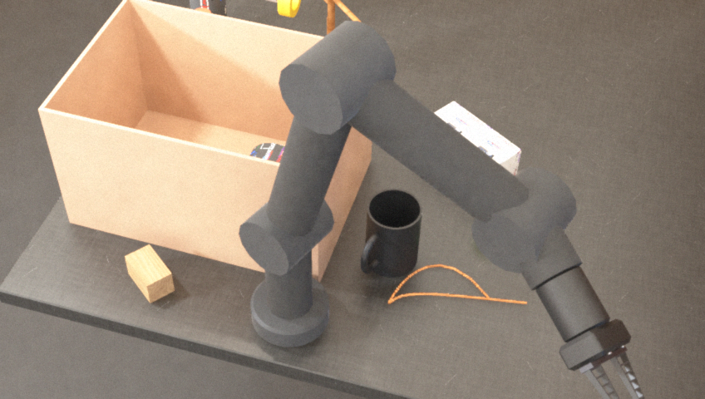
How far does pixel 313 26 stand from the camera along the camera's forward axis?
5.858 ft

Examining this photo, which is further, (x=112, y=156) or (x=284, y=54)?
(x=284, y=54)

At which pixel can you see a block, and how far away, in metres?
[150,273], 1.349 metres

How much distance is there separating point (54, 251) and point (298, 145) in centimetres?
54.0

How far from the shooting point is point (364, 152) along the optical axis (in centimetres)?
149.1

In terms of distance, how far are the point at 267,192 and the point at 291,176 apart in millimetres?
196

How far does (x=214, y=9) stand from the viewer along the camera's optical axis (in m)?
1.670

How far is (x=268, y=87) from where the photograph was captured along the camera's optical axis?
4.944 ft

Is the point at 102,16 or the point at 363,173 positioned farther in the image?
the point at 102,16

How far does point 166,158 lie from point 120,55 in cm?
26.9

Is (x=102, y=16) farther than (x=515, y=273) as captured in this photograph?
Yes

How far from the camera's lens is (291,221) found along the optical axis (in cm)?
115.2

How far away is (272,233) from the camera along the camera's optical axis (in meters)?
1.165

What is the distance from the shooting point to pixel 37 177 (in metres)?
2.587

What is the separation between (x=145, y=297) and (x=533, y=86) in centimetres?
74.1

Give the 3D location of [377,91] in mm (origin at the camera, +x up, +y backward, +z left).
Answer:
(105, -970, -24)

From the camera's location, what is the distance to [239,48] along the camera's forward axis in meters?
1.468

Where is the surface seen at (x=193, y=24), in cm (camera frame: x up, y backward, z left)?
(25.5, -146.1, 23.2)
